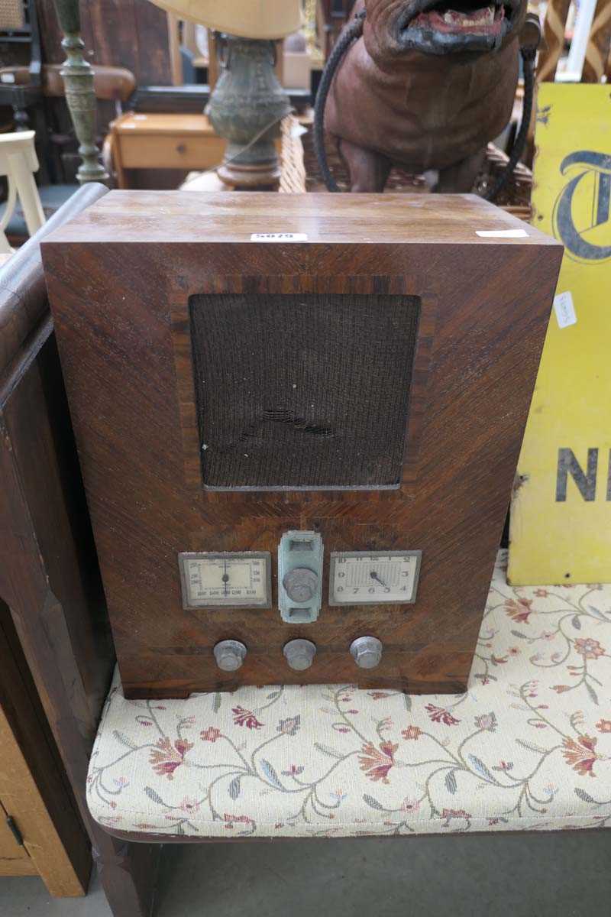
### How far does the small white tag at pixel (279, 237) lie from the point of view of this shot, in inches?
29.0

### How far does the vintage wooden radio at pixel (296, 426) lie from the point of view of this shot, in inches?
31.6

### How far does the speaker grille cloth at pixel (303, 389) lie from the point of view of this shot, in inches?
30.9

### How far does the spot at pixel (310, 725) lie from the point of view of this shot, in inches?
37.3

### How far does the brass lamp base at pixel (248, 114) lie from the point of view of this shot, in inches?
53.2

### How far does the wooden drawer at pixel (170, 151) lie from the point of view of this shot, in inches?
104.6

